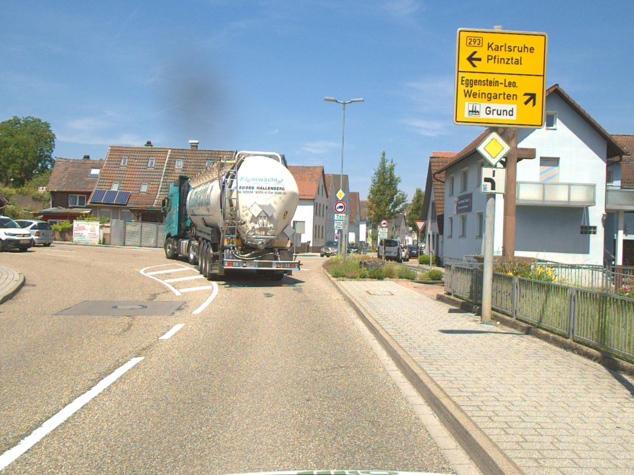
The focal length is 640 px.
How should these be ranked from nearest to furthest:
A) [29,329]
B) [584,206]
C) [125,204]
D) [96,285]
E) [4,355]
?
1. [4,355]
2. [29,329]
3. [96,285]
4. [584,206]
5. [125,204]

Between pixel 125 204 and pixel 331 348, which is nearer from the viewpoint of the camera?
pixel 331 348

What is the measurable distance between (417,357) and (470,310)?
16.5 feet

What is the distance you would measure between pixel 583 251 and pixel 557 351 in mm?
25426

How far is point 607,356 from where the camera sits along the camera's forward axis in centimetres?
721

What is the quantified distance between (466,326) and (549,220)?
22.7 m

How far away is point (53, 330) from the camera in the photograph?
404 inches

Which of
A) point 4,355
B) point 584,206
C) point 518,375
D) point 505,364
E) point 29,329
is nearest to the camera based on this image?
point 518,375

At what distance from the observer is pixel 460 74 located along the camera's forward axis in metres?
10.5

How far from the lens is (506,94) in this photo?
413 inches

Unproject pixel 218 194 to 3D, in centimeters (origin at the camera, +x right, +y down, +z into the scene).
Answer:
(-287, -117, 1855)

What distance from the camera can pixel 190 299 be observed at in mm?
15186

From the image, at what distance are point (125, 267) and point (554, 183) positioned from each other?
772 inches

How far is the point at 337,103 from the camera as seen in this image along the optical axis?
1298 inches

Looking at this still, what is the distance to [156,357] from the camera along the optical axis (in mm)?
7985

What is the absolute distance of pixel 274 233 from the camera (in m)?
18.6

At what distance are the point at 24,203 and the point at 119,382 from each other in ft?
233

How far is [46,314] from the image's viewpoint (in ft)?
41.0

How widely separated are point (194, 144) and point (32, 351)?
50.6 metres

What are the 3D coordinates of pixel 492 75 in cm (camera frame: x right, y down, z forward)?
(288, -253, 1050)

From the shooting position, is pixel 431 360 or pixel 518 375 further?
pixel 431 360

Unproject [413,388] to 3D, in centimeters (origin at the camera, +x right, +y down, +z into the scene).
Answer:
(98, 146, 653)

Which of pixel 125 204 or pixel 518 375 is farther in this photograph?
pixel 125 204
